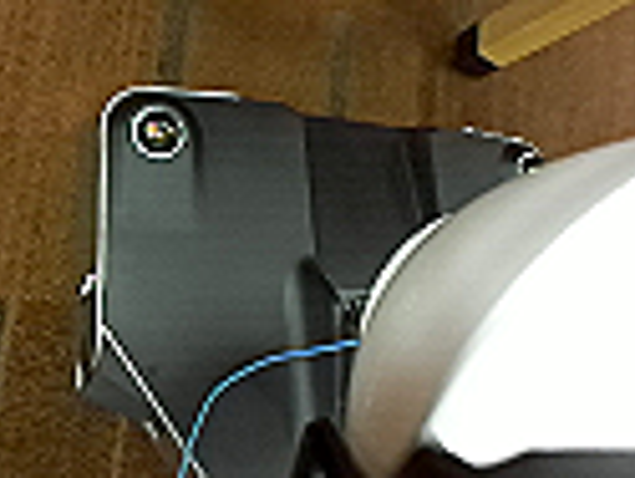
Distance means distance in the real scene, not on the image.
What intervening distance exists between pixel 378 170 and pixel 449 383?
47.2 centimetres

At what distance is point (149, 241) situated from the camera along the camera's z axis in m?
0.45

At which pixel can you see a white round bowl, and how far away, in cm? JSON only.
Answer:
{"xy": [561, 317], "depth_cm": 15.1}

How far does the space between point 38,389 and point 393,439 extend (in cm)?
64.2

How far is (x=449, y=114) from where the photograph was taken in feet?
3.45

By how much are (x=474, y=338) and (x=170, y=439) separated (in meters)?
0.36

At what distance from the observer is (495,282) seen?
0.520 feet

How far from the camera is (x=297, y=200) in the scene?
1.720 ft

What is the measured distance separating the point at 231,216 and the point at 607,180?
37.6 centimetres

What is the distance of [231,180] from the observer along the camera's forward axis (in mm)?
498

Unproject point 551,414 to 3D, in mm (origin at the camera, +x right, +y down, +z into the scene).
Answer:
(71, 54, 149)

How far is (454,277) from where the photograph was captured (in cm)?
17.5

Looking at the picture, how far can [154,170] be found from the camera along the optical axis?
462 mm

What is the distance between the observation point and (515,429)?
15.1 cm

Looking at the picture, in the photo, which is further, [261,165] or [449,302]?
[261,165]

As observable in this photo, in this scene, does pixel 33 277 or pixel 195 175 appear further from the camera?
pixel 33 277

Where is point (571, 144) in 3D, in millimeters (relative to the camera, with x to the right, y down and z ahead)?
(646, -241, 1248)

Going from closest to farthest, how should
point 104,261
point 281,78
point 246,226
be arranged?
point 104,261, point 246,226, point 281,78
